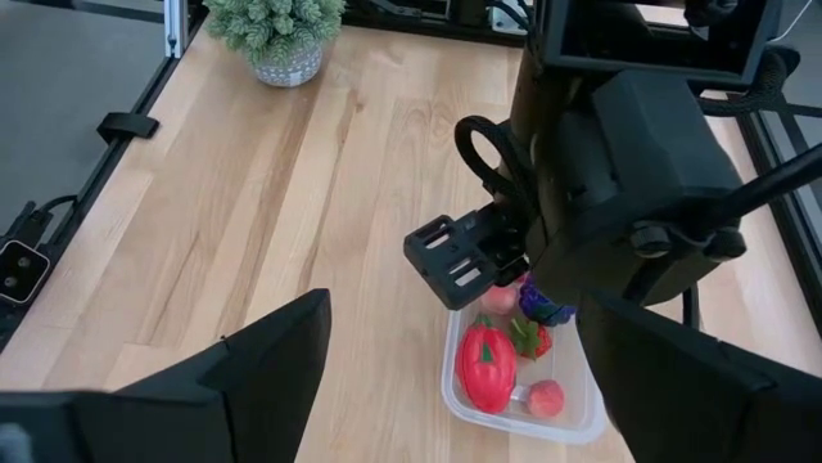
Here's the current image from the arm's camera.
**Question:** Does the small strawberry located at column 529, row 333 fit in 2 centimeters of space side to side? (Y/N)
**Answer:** N.

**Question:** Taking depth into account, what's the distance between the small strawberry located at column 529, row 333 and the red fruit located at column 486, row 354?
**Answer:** 4.9 centimeters.

